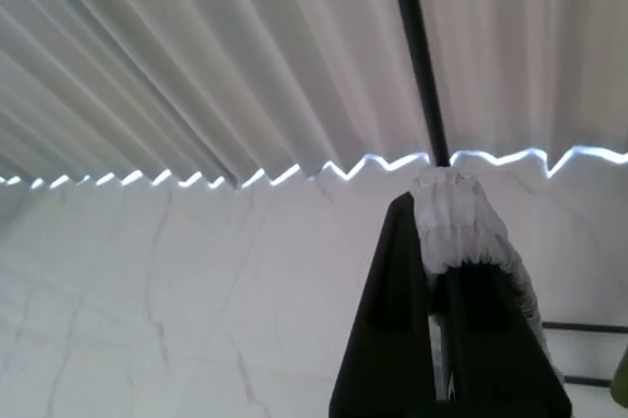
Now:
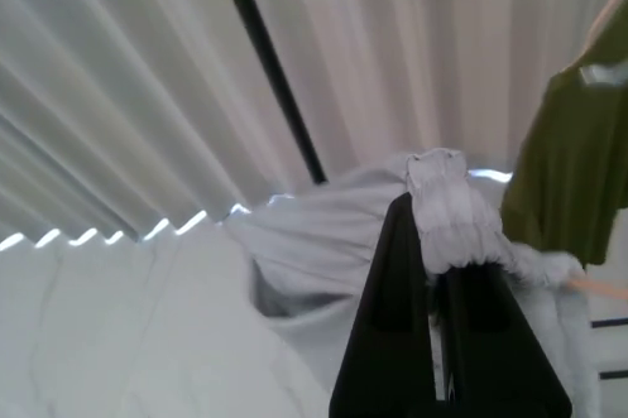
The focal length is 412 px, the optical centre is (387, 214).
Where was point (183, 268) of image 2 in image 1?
[276, 218]
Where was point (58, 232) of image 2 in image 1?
[170, 173]
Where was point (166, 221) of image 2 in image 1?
[262, 171]
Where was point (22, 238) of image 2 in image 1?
[141, 175]
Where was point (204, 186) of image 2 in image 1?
[300, 141]
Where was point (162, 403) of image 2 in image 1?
[251, 342]
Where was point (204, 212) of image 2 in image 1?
[297, 166]
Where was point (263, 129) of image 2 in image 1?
[364, 87]
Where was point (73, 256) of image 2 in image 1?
[182, 197]
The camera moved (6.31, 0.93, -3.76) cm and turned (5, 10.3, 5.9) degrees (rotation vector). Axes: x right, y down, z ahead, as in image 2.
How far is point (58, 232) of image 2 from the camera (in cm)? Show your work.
In image 1: (170, 173)
Lens distortion: small
Without the rotation = (170, 173) rotated by (-5, -10.3, -5.9) degrees = (63, 236)
Disparity in x = 63 − 58 = 5 px, too small to triangulate
Estimated depth ≈ 181.8 cm
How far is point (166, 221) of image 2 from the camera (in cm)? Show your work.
In image 1: (262, 171)
Lens distortion: small
Without the rotation = (262, 171) rotated by (-5, -10.3, -5.9) degrees = (174, 223)
Disparity in x = 174 − 166 = 8 px, too small to triangulate
Estimated depth ≈ 172.8 cm
